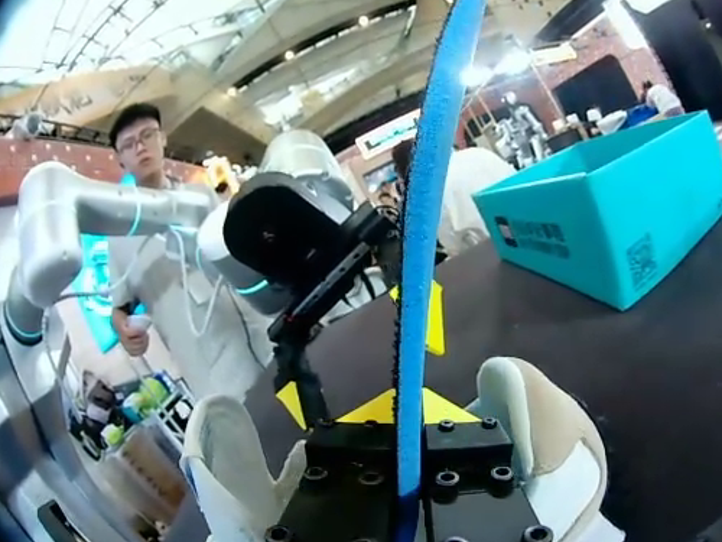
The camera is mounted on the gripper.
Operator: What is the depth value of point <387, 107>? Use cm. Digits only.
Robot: 621.7
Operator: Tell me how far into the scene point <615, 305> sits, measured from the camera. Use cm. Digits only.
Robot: 22.1
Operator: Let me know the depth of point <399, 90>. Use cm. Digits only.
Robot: 597.0
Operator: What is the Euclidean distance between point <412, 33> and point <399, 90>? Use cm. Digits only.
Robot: 140.3
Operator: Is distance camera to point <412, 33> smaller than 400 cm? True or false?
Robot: false
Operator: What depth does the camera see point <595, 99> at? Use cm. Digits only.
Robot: 366.1
